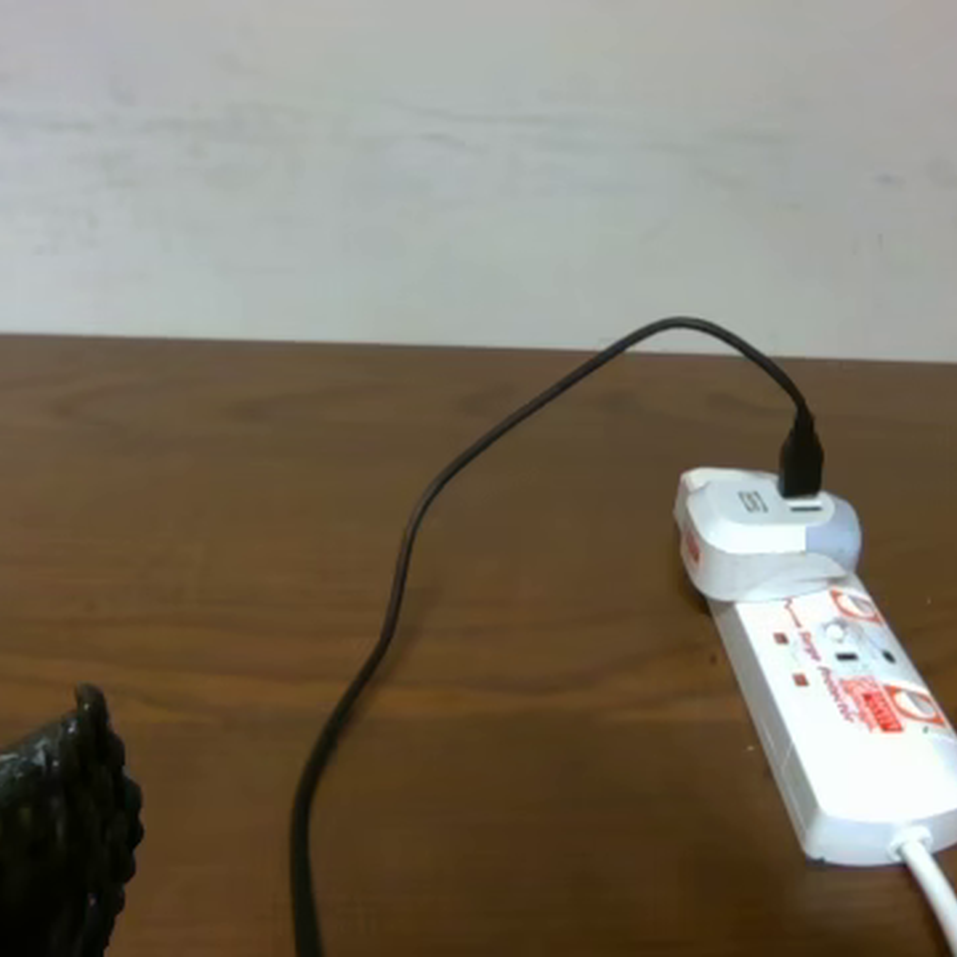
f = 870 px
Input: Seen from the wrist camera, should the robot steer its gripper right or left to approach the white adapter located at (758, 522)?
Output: right
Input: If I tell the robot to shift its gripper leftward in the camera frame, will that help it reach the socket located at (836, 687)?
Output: no
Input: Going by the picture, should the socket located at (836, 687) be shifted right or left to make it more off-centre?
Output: right
